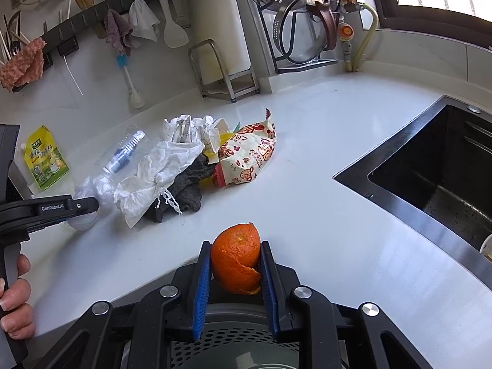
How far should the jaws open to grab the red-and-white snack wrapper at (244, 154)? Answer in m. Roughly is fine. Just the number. 0.05
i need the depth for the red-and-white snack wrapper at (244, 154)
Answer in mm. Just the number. 225
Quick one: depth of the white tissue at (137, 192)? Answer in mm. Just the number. 198
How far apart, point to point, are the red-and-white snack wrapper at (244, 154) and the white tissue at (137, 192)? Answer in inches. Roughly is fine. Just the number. 4
